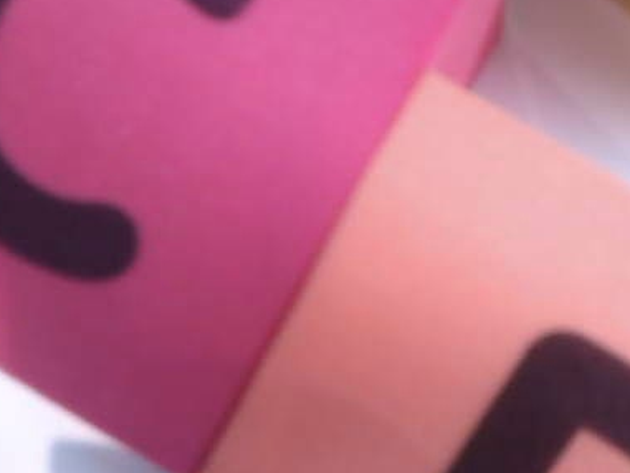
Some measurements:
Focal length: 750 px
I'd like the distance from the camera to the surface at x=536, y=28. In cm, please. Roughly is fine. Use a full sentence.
The range from the camera to the surface at x=536, y=28 is 10 cm.
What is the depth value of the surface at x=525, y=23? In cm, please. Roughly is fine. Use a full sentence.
In this image, the depth of the surface at x=525, y=23 is roughly 10 cm.
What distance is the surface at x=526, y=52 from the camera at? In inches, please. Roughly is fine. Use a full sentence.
From the viewpoint of this photo, the surface at x=526, y=52 is 4 in away.
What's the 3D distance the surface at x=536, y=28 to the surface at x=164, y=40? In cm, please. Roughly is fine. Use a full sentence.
The actual distance between the surface at x=536, y=28 and the surface at x=164, y=40 is close to 6 cm.
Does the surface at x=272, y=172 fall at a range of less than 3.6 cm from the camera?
No
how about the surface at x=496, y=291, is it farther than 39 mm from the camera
Yes
